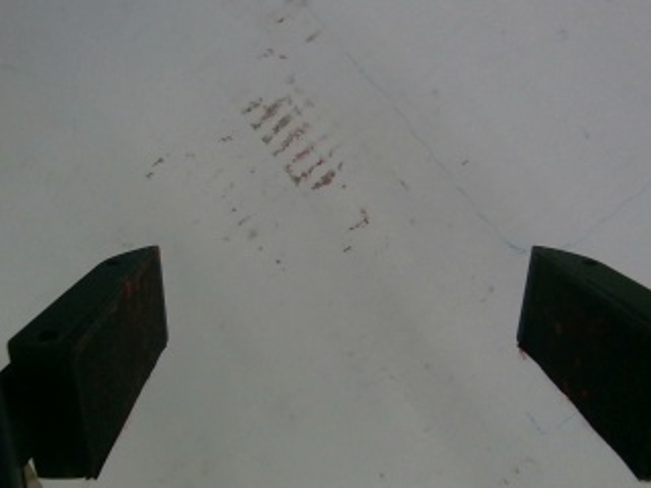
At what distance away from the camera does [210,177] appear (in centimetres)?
28.5

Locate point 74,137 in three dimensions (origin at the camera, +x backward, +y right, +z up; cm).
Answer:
(-29.0, -17.1, 7.3)

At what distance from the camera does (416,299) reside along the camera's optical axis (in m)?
0.27

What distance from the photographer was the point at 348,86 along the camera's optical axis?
11.69 inches

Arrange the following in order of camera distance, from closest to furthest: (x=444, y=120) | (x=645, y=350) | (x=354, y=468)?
(x=645, y=350) < (x=354, y=468) < (x=444, y=120)

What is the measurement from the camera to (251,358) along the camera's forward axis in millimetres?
266

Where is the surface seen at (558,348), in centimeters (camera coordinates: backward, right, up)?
(-8.4, 4.3, -1.9)

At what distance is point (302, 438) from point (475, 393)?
0.10m

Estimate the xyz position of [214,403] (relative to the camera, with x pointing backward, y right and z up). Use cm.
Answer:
(-26.1, -6.7, -9.6)

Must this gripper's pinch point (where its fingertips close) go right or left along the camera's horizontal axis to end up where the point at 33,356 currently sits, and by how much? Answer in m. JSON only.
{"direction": "left", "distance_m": 0.045}

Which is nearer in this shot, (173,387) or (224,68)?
(173,387)

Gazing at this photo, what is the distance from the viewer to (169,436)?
0.26m

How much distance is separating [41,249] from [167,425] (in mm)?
140

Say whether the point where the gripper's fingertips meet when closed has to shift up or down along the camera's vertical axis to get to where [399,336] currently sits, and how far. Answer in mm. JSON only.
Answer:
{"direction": "down", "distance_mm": 49}

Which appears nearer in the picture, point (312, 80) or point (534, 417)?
point (534, 417)

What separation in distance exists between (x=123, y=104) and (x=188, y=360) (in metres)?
0.18

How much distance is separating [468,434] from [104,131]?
30.0 centimetres

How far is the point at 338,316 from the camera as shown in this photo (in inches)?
10.65

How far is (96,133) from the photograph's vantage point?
291mm

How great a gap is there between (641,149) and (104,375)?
0.33 metres

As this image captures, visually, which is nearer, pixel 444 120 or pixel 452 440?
pixel 452 440

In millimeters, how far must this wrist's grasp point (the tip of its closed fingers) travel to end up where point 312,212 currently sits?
171

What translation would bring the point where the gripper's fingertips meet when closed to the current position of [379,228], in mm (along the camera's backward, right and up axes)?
(-168, 31, 16)

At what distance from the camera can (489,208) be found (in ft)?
0.93

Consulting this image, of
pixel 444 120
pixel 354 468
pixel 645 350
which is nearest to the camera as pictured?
pixel 645 350

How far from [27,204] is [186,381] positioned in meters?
0.16

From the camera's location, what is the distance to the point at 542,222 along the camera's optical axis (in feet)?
0.92
